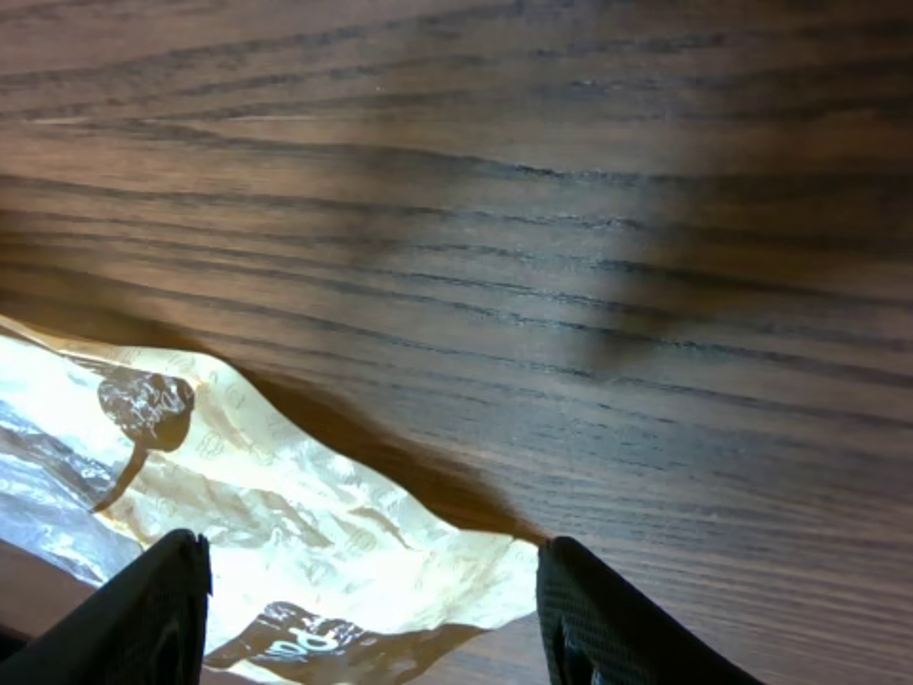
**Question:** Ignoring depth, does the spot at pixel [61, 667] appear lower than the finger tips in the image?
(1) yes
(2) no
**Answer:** (1)

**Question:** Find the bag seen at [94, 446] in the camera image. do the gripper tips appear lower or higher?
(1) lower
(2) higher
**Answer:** (1)

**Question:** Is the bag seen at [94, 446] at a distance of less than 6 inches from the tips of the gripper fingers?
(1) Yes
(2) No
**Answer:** (1)

